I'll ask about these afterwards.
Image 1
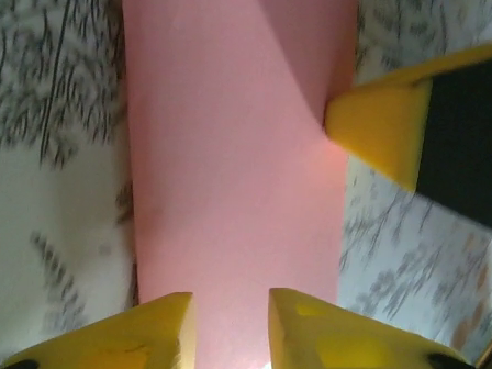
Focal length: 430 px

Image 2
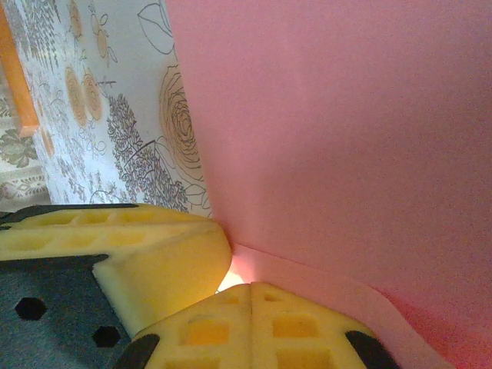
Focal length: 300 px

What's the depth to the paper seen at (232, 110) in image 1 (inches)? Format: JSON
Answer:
{"value_in": 4.8}
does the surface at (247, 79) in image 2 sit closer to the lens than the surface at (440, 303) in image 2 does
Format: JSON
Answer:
{"value": false}
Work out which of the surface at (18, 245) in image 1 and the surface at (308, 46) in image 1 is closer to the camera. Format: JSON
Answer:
{"value": "surface at (18, 245) in image 1"}
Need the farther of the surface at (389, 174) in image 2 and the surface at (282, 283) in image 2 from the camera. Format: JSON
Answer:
{"value": "surface at (282, 283) in image 2"}
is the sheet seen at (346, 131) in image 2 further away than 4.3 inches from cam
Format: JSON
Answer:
{"value": false}
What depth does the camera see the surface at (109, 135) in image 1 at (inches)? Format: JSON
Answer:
{"value_in": 3.8}
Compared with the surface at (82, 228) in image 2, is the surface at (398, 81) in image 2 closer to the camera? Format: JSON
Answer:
{"value": true}
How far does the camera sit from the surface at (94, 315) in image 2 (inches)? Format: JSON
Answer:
{"value_in": 2.7}
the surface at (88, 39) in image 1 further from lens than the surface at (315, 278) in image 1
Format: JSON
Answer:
{"value": false}
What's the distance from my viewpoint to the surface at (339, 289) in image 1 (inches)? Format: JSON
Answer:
{"value_in": 7.7}
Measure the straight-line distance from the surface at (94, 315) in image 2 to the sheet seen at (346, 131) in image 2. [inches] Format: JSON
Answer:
{"value_in": 2.7}
